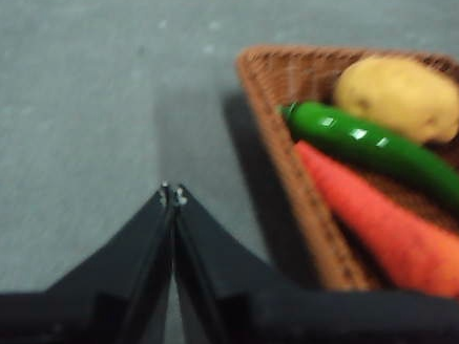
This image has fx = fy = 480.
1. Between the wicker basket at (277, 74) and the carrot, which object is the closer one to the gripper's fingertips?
carrot
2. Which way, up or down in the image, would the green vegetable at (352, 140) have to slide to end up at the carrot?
down
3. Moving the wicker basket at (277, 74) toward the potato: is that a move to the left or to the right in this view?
right
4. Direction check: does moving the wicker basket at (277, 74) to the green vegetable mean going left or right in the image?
right
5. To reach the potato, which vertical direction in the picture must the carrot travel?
up
